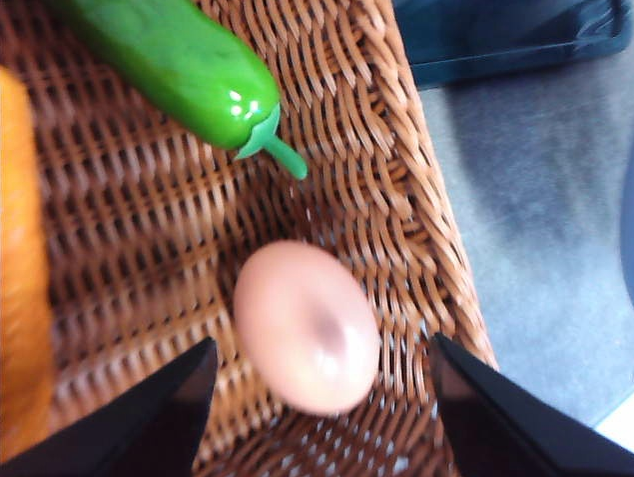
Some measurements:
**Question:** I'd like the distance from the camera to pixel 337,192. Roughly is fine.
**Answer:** About 164 millimetres.

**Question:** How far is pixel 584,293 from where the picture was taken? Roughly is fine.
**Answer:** About 281 millimetres.

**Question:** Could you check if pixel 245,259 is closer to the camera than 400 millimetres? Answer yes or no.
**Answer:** Yes.

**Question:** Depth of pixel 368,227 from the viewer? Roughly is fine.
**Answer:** About 163 millimetres.

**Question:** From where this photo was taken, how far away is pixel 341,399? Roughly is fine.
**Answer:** About 143 millimetres.

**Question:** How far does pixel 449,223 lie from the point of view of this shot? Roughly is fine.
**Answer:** About 151 millimetres.

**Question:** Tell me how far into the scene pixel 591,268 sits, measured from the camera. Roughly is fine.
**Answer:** About 285 millimetres.

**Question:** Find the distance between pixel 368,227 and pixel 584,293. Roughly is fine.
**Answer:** About 193 millimetres.

